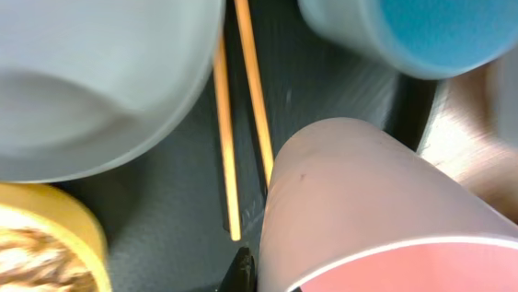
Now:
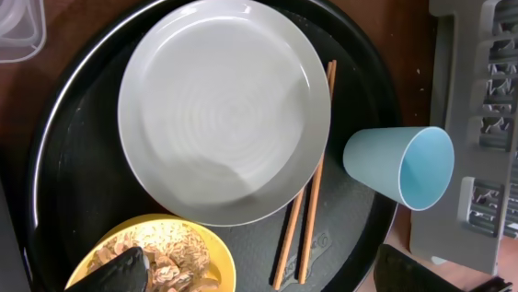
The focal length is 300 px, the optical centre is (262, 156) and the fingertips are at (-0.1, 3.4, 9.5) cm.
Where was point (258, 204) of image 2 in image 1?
[138, 126]
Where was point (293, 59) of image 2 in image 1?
out of view
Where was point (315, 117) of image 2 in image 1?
out of view
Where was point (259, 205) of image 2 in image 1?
[139, 127]
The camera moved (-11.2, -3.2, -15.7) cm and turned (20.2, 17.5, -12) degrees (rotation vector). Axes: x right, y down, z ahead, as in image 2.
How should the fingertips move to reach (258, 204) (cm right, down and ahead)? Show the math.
Same point in image 1: (138, 126)
Lens distortion: small
Without the rotation = (138, 126) rotated by (-20.2, -17.5, 12) degrees = (8, 196)
Parallax in x = 8 - 258 = -250 px
Pixels from centre = 8 - 262 = -254 px
Depth = (focal length * move right - pixels from centre * move ahead) / parallax = (300 * (-11.2) - (-254) * (-15.7)) / (-250) = (-3360 - 3987.8) / (-250) = -7347.8 / (-250) = 29.4 cm
Right of the camera = (x - centre x) * depth / focal length = (258 - 262) * 29.4 / 300 = -0.4 cm
Down from the camera = (y - centre y) * depth / focal length = (204 - 156) * 29.4 / 300 = 4.7 cm
Offset = (right, down, depth) - fingertips = (-0.4, 4.7, 29.4) - (-0.1, 3.4, 9.5) = (-0.3, 1.3, 19.9) cm
Between the fingers? no
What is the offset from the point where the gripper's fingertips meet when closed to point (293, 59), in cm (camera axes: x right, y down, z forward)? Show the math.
Same point in image 1: out of view, so can't triangulate
Depth by eye: about 27.5 cm
Right of the camera = (x - centre x) * depth / focal length = (293 - 262) * 27.5 / 300 = 2.8 cm
Down from the camera = (y - centre y) * depth / focal length = (59 - 156) * 27.5 / 300 = -8.9 cm
Offset = (right, down, depth) - fingertips = (2.8, -8.9, 27.5) - (-0.1, 3.4, 9.5) = (2.9, -12.3, 18.0) cm
Between the fingers? no
